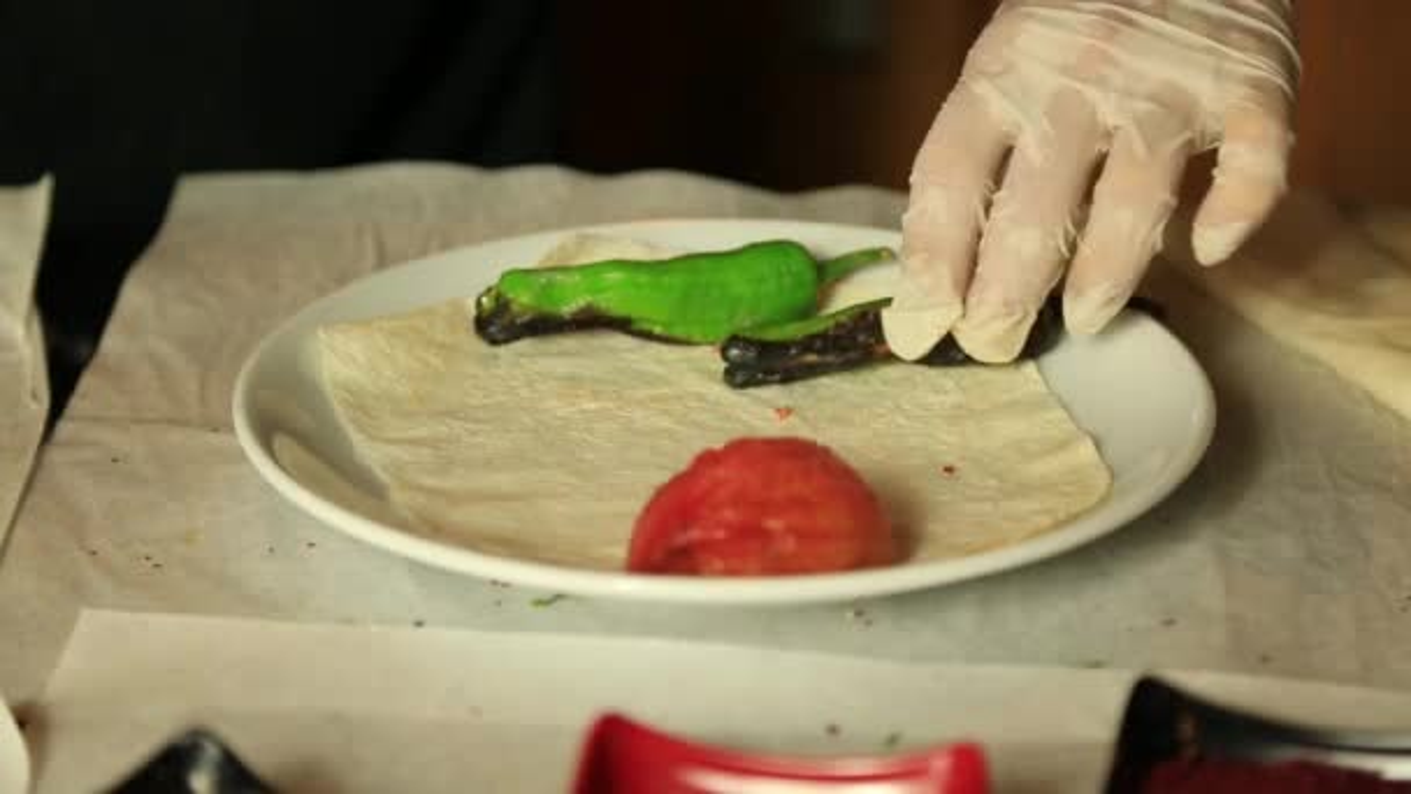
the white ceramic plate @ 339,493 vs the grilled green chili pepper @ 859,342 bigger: The white ceramic plate
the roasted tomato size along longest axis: 59 millimetres
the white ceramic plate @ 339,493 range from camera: 731 millimetres
